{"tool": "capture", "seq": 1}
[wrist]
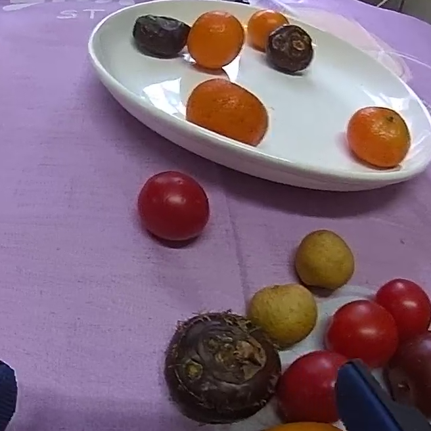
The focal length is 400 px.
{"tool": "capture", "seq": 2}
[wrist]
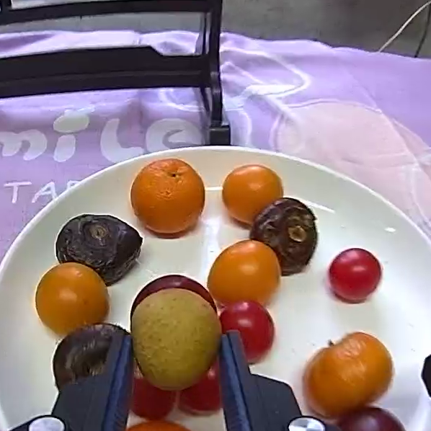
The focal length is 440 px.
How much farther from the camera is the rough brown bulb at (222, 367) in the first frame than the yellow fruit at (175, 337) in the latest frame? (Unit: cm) 2.3 centimetres
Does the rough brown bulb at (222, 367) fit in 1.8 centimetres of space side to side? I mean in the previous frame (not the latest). no
